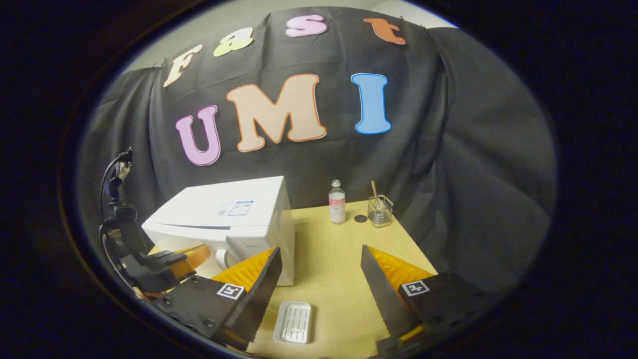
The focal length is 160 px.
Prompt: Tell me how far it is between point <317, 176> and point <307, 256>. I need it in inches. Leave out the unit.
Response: 14.4

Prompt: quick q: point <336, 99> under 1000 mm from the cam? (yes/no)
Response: Yes.

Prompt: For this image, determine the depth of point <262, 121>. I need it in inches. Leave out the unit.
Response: 21.2

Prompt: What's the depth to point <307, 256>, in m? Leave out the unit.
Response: 0.463

